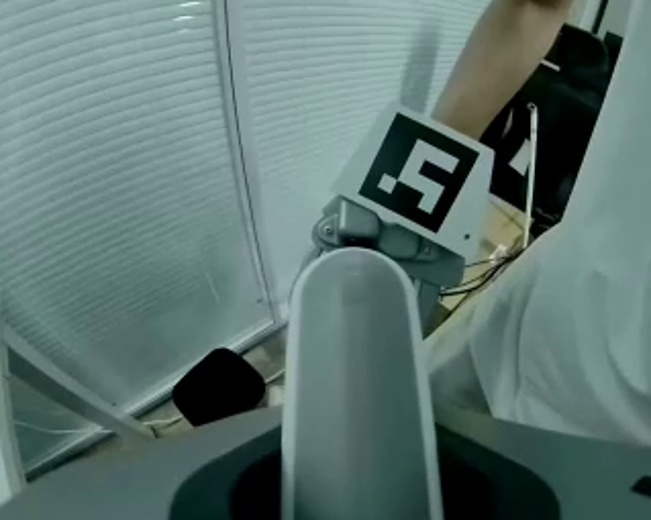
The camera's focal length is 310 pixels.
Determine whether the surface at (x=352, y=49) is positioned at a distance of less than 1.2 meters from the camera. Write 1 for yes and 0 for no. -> 1
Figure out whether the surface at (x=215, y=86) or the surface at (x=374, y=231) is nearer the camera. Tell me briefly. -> the surface at (x=374, y=231)
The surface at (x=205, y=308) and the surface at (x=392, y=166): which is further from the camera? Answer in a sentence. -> It would be the surface at (x=205, y=308).
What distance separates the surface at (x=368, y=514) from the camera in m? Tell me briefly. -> 0.068 meters or so.
